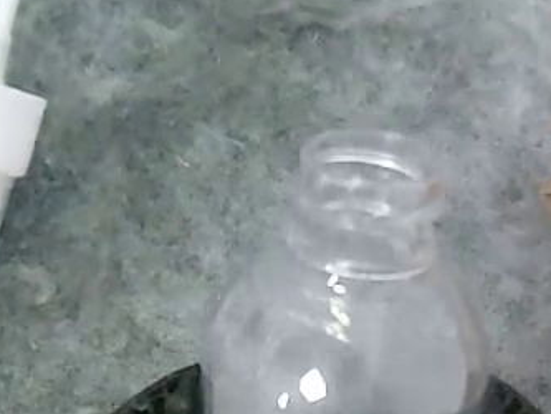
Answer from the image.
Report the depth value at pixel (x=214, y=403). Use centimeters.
Roughly 13.0 cm.
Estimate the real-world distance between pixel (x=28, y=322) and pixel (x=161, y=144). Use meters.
My estimate is 0.048 m.
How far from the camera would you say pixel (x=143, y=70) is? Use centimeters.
16.4 cm from the camera.
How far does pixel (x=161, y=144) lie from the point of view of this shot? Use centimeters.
Estimated at 16.5 cm.
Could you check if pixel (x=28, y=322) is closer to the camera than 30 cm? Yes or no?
Yes
